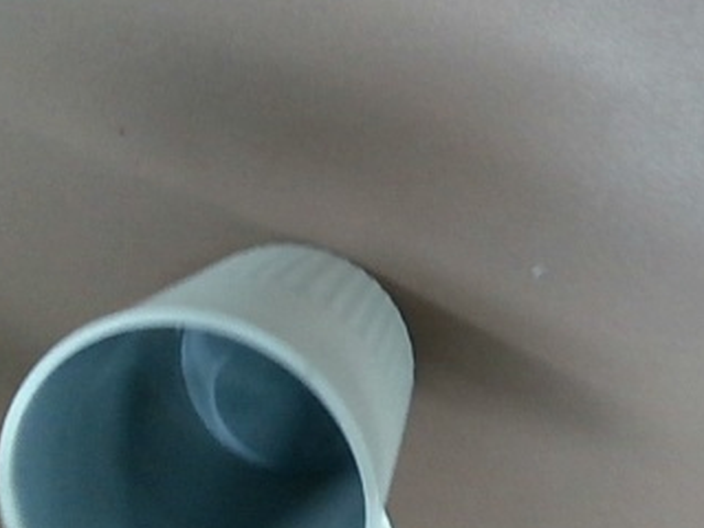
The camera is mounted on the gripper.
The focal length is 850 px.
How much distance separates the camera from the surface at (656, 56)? 236 mm
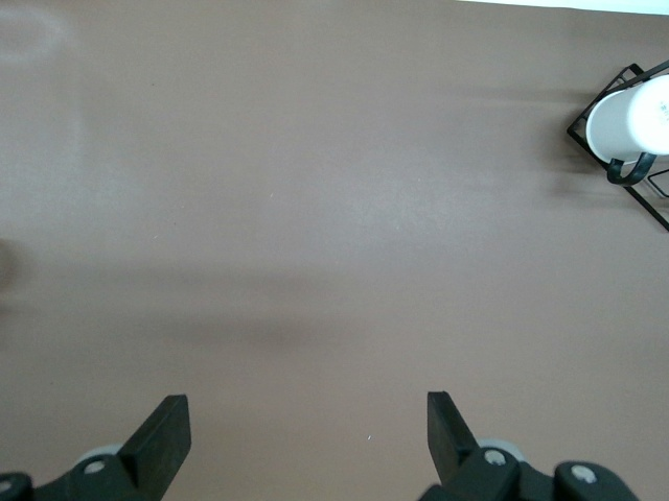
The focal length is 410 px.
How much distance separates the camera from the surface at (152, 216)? 613 mm
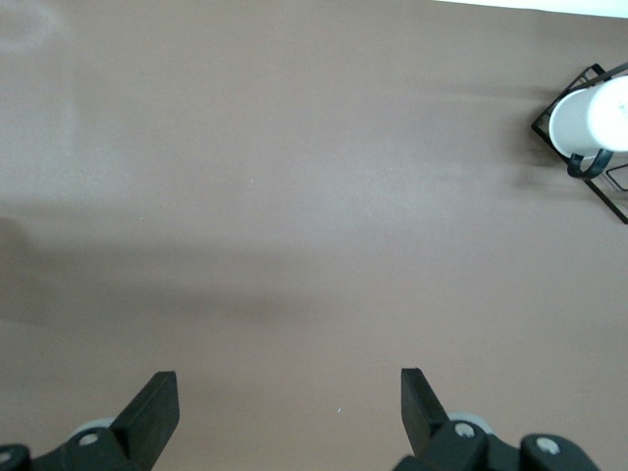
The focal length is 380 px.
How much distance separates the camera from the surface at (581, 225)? 604 mm
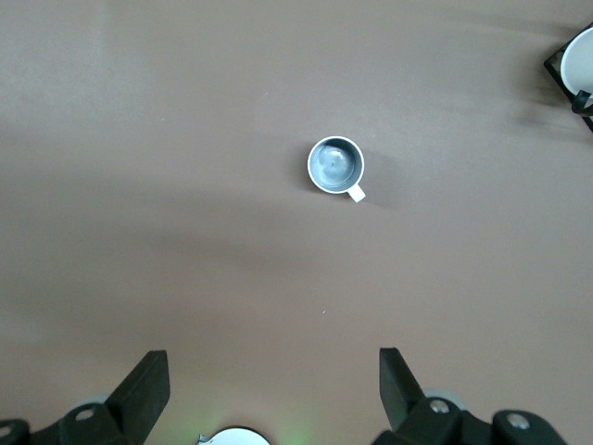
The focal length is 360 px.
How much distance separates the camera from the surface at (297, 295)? 669 mm
